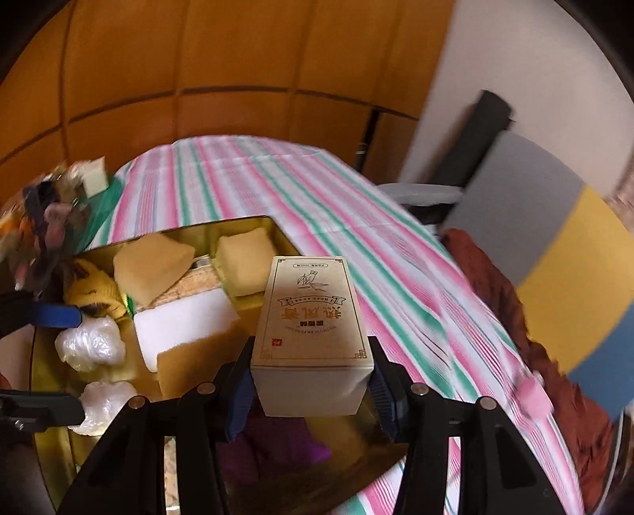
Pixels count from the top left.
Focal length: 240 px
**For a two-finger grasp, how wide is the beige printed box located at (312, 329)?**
51 millimeters

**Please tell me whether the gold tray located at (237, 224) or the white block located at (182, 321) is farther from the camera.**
The gold tray

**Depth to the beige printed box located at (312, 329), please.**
113 millimeters

